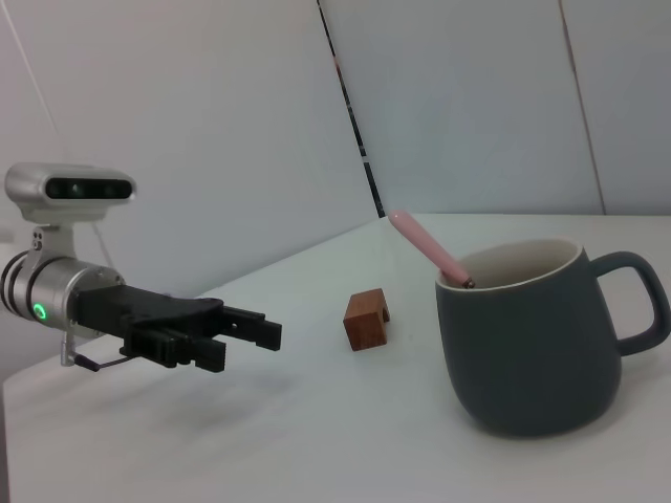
Input: What's the camera's distance to pixel [642, 182] in mm? A rough figure will do. Just the number.
Output: 636
Input: Depth to pixel [232, 241], please. In mm, please. A rough figure will do. Just the number.
Output: 920
Input: i need the depth for pixel [493, 343]
In mm, please. A rough figure will do. Just the number.
Output: 329
